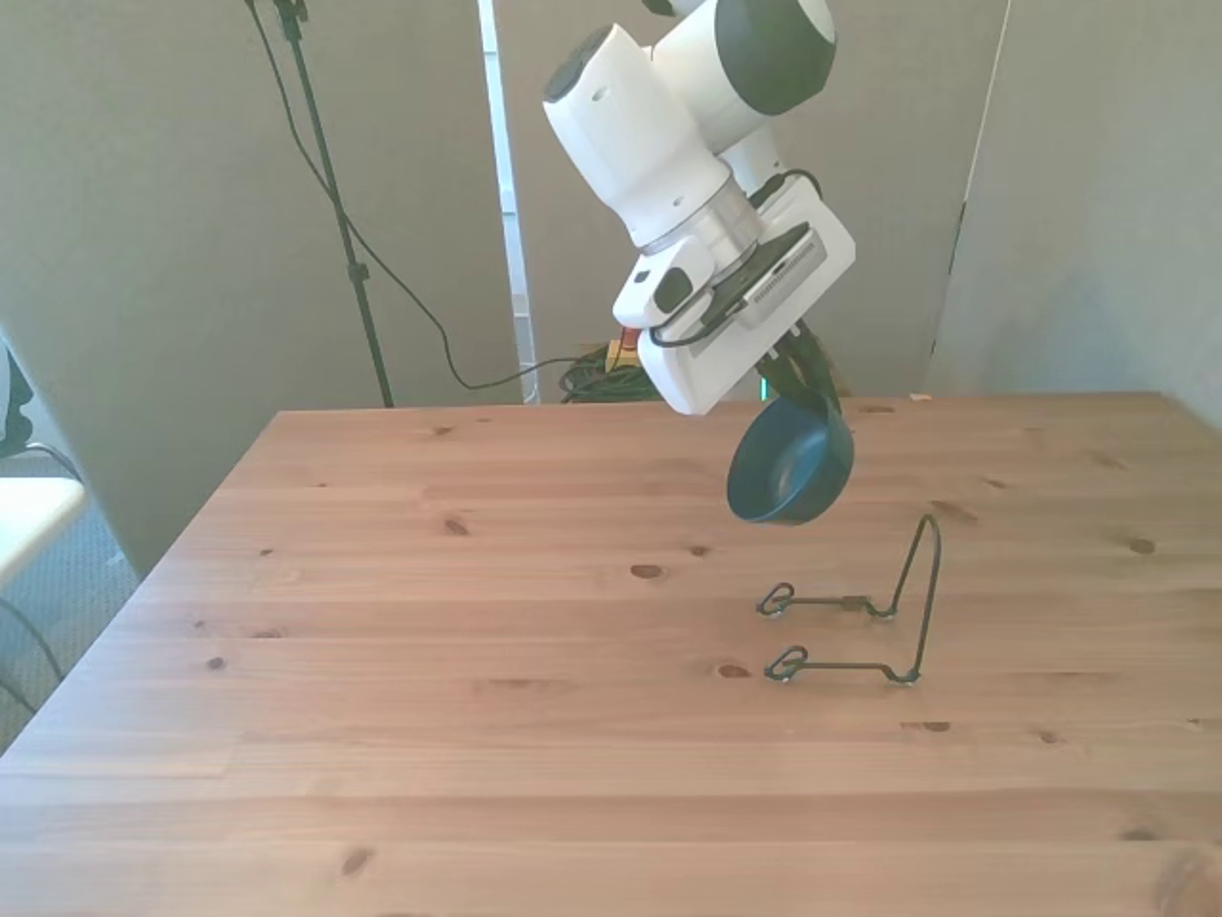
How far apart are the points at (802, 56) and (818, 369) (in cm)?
23.0
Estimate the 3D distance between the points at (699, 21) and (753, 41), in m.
0.05
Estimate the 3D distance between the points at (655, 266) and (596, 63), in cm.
13.8
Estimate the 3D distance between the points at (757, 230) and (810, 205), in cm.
6.6
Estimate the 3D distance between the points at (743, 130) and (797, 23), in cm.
8.2
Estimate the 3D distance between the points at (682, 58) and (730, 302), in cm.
17.7
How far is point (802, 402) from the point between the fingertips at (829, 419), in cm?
3.7
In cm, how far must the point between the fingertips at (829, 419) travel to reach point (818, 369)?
4.9
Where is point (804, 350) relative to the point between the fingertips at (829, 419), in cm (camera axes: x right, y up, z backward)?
-2.9, 5.4, 3.1
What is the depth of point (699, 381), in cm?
57.1
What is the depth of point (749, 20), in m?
0.50
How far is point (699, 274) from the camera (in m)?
0.54
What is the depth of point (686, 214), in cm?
53.8
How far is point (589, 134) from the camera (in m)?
0.51
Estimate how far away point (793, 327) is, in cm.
60.1
